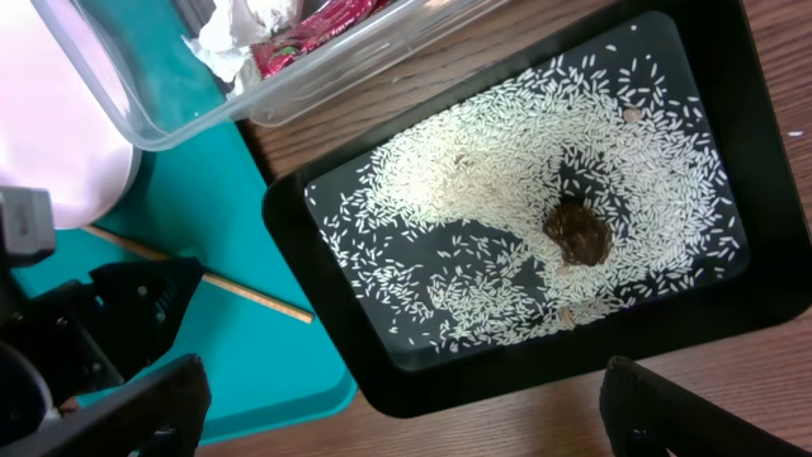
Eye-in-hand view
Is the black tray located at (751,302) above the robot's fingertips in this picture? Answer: Yes
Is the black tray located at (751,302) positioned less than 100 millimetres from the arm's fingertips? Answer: No
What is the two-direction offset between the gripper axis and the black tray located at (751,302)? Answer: Right by 208 millimetres; down by 71 millimetres
